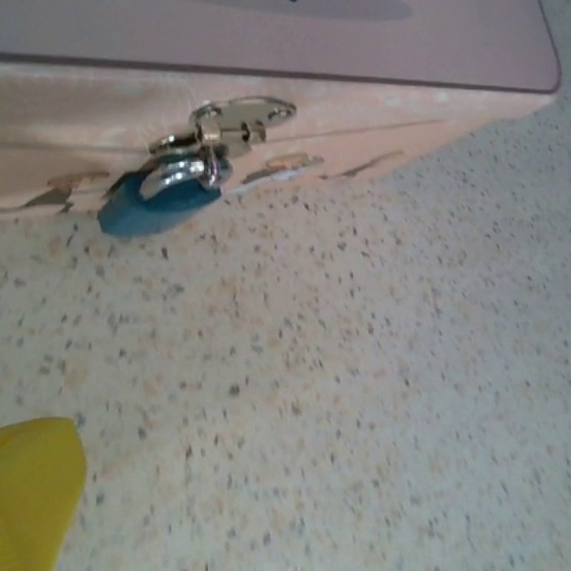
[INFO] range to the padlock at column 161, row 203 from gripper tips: 73 mm
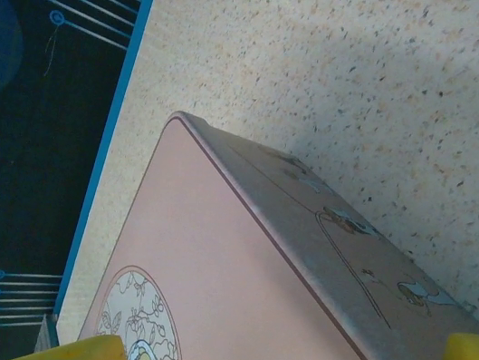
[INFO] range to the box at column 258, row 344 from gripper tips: 22 mm
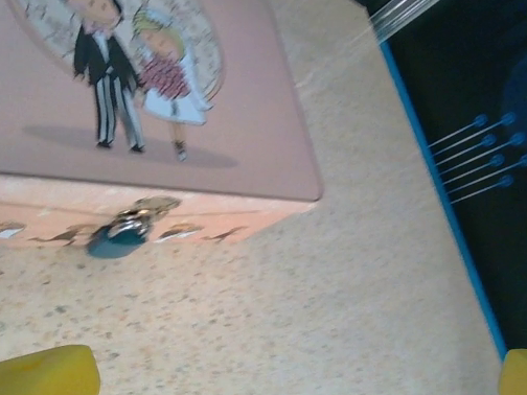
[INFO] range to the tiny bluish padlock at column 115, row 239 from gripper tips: 149 mm
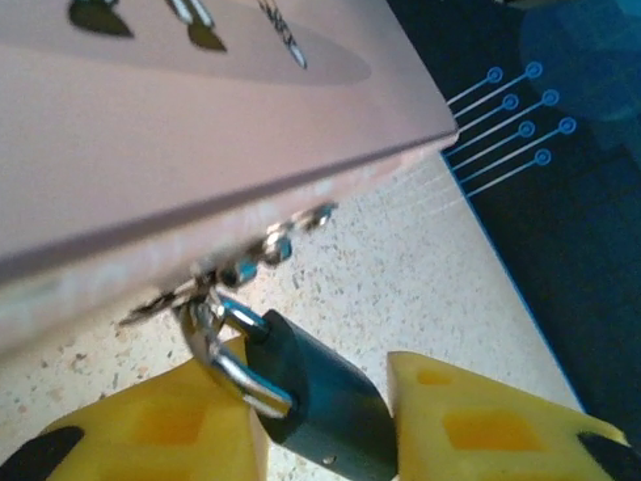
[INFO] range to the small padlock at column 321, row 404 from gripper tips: 18 mm
